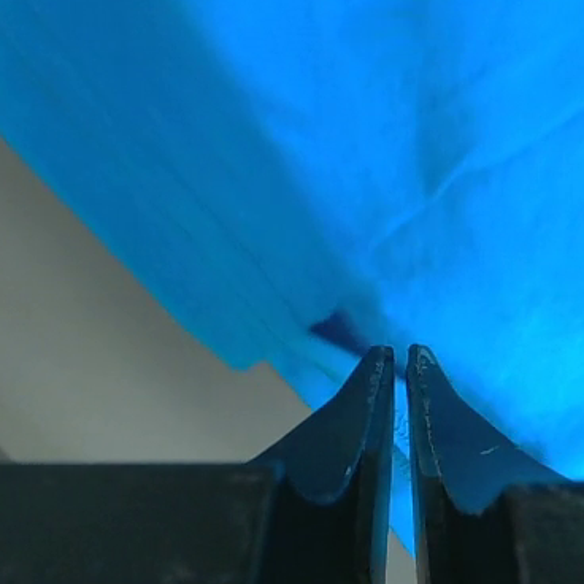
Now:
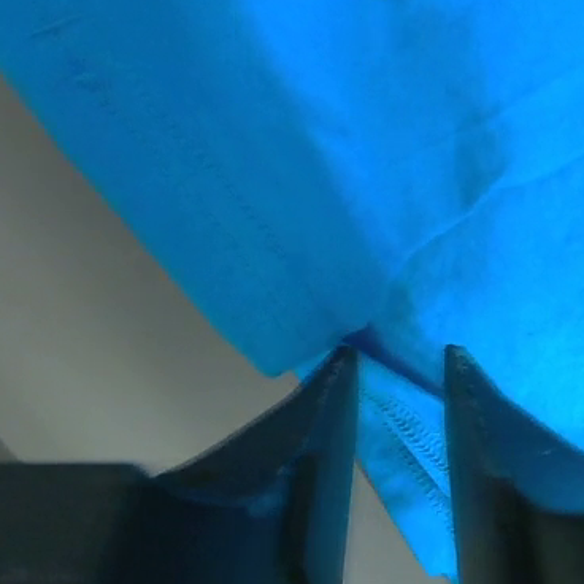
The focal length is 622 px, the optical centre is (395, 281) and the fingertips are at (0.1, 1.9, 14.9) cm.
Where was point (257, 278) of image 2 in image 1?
[218, 275]
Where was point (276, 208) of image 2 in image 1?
[230, 202]
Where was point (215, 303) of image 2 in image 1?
[176, 299]
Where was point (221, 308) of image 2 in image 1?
[183, 304]
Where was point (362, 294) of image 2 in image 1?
[325, 286]
